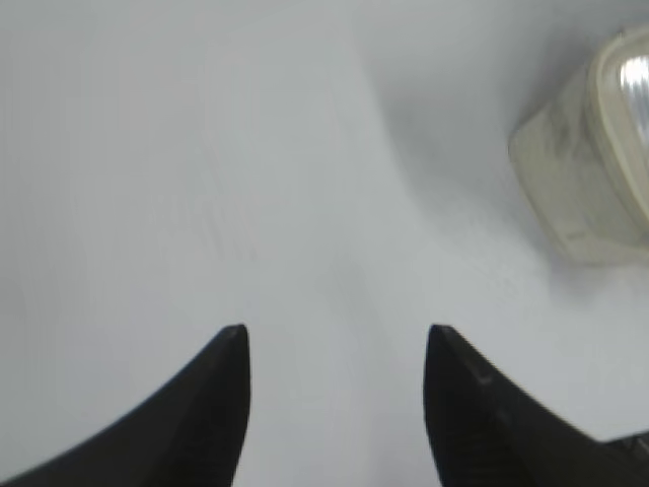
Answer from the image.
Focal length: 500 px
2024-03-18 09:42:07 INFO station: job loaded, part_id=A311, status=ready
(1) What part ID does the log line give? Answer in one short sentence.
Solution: The part ID in the log line is A311.
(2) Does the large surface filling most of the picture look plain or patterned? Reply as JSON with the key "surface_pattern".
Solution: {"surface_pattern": "plain"}
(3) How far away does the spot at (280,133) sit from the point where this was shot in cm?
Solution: 43.3
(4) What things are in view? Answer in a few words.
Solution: Two dark gripper fingers, a beige container-like object, a pale surface
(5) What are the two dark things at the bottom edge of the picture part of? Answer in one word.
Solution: Gripper
